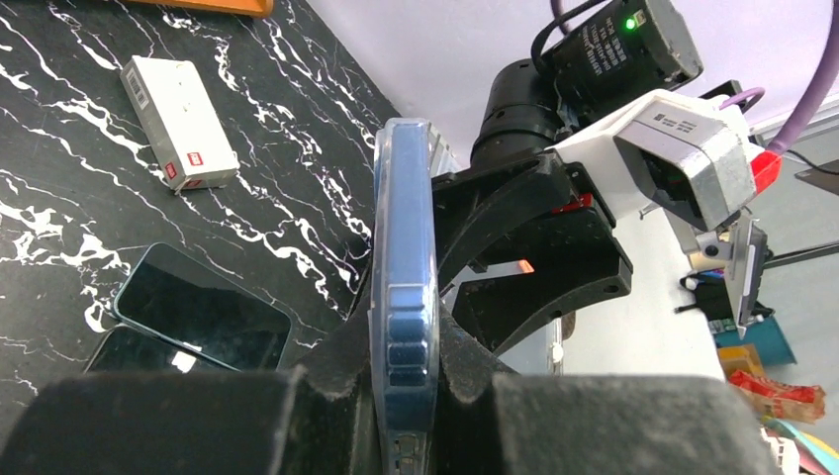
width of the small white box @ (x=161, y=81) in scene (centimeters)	6.1
